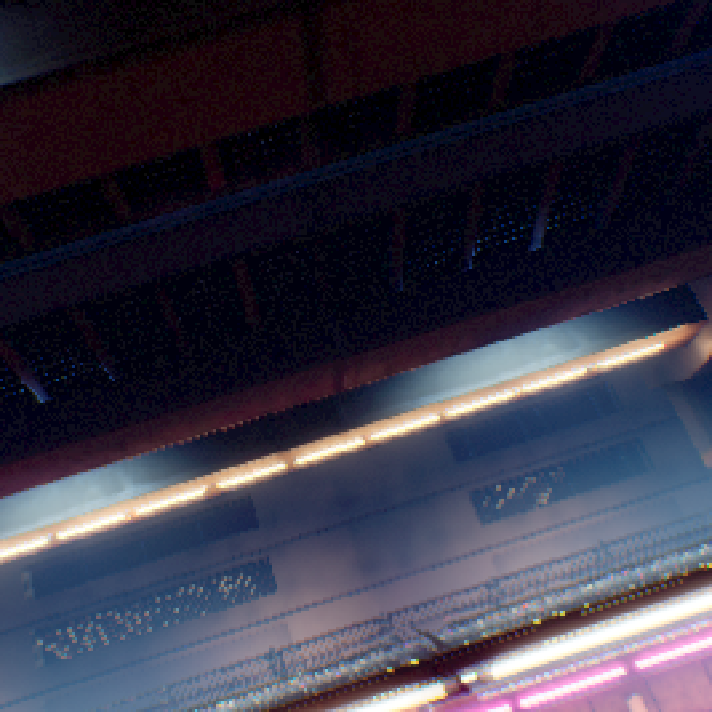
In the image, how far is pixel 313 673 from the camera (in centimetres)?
834

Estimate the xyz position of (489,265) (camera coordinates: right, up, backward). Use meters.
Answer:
(3.14, 2.26, -21.08)

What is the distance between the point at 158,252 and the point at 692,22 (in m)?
10.8

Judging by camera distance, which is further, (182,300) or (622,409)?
(622,409)

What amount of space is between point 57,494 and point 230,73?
17375 mm

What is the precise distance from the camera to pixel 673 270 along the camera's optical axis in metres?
22.1

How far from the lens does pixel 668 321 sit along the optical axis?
26448 mm

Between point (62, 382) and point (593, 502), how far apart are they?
91.2 ft

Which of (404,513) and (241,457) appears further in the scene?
(404,513)

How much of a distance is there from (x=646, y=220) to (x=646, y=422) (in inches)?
884

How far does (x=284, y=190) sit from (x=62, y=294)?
16.8 feet

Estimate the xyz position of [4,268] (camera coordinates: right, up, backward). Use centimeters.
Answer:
(-744, 187, -1718)

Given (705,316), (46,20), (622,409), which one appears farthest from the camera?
(622,409)

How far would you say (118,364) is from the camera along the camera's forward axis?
2007cm

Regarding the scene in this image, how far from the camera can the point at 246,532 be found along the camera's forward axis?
1575 inches

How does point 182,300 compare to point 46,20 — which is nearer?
point 46,20

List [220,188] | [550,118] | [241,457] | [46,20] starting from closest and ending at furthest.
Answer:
[46,20] < [220,188] < [550,118] < [241,457]

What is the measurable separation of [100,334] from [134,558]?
25.0m

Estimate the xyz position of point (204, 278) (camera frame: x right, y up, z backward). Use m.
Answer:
(-3.34, 1.71, -18.11)

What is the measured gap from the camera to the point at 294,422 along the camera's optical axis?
25.2m

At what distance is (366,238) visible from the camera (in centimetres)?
1888

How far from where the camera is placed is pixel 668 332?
26581mm

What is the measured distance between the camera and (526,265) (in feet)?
69.1
